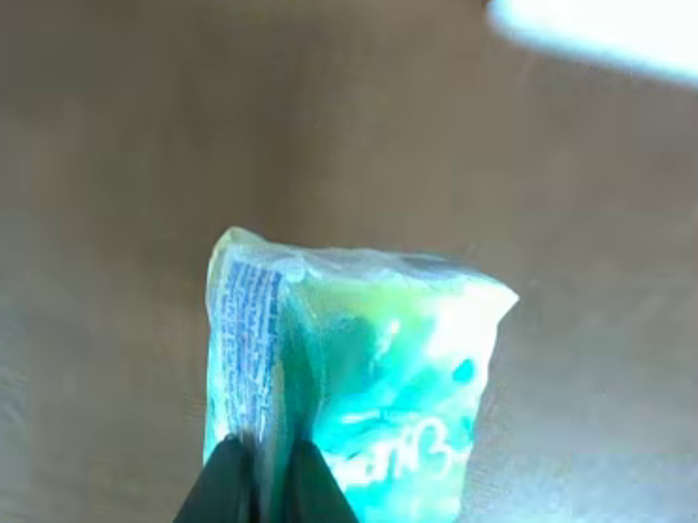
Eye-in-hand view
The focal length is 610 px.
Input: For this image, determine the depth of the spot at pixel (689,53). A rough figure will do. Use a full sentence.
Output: The distance between the lens and the spot at pixel (689,53) is 7 inches.
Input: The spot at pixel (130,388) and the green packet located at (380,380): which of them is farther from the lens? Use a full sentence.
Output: Between the green packet located at (380,380) and the spot at pixel (130,388), the one that lies farther from the camera is the spot at pixel (130,388).
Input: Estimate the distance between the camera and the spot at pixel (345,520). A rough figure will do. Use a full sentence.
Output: The distance between the camera and the spot at pixel (345,520) comes out to 3 inches.
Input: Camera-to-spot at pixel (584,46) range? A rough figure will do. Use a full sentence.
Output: Measured from the camera, the spot at pixel (584,46) is 7 inches away.
